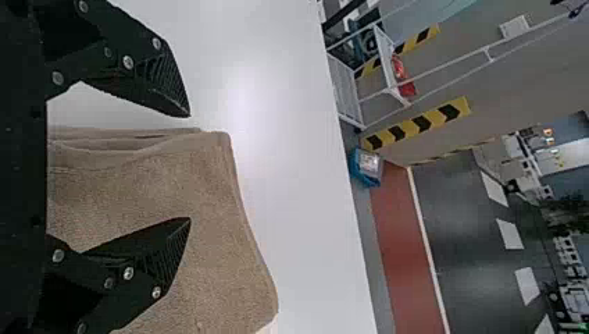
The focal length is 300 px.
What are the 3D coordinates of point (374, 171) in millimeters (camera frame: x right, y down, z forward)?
(537, 44, 2154)

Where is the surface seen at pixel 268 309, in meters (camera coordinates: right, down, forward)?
(-0.031, 0.148, 0.308)

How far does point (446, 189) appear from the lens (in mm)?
3816

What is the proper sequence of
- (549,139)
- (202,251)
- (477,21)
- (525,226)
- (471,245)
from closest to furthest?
(202,251) → (477,21) → (471,245) → (525,226) → (549,139)

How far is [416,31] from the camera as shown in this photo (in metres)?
2.253

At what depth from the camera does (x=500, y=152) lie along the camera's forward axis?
6.285 m

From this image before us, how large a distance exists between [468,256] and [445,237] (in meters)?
0.654

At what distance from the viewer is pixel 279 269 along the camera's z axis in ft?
1.175

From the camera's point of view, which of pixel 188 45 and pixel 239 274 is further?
pixel 188 45

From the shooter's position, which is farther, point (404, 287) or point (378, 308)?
point (404, 287)

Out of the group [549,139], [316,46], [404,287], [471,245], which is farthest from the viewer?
[549,139]

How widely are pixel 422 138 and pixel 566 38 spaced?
95.2 centimetres

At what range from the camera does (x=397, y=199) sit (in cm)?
269.4

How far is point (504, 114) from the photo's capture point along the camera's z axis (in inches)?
80.29

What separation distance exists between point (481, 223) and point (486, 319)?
5.255ft

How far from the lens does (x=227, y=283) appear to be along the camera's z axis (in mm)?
285

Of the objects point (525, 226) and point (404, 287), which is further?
point (525, 226)

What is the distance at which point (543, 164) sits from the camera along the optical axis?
991.5 centimetres

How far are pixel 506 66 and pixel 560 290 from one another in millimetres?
7959

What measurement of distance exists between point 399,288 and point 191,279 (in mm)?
2305

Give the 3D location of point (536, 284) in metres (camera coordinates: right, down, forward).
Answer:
(4.888, 2.439, 6.141)

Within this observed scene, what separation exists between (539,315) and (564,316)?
6.286ft

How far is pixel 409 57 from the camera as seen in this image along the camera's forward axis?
2236 millimetres
